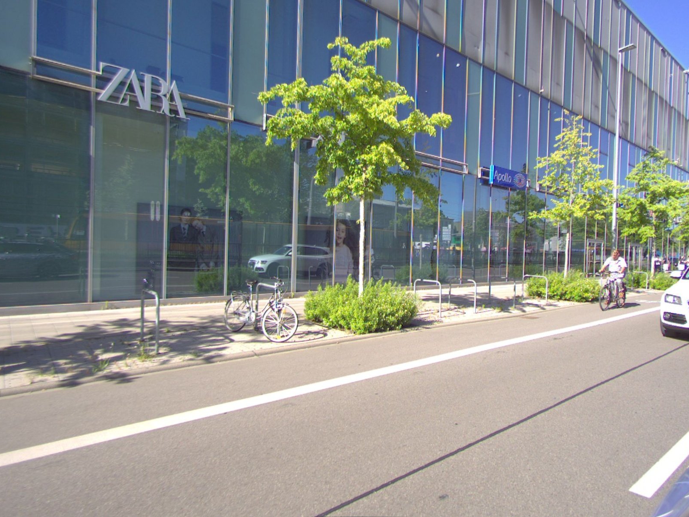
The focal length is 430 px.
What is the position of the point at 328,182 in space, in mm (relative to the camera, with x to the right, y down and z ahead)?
(-395, -1851, 10864)

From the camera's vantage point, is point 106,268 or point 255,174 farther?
point 255,174

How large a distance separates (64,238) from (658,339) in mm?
11797

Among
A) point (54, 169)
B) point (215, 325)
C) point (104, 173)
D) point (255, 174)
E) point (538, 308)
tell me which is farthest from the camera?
point (255, 174)

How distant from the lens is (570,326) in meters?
9.25

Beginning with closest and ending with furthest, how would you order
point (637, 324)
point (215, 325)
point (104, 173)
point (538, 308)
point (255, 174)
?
1. point (215, 325)
2. point (637, 324)
3. point (104, 173)
4. point (538, 308)
5. point (255, 174)

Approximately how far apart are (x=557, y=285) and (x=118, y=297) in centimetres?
1344

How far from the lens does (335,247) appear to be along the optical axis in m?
14.7

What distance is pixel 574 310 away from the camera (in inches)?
472

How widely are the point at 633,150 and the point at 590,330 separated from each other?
26223 mm

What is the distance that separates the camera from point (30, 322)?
7970 mm

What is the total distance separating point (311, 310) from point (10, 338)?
5.02 metres

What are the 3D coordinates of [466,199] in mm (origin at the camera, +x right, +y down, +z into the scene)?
(4983, -2321, 17264)

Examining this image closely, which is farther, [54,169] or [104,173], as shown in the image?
[104,173]

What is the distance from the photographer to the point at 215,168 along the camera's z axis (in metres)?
14.6

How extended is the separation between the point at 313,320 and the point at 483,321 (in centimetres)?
397

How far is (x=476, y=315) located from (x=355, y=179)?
14.7 ft

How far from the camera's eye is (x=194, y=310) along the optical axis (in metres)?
9.73

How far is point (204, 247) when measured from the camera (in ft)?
120

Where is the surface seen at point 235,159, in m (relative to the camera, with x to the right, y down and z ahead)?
(-3.36, -2.98, 13.42)

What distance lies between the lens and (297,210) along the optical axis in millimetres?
12423

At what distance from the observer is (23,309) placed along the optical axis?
28.4ft
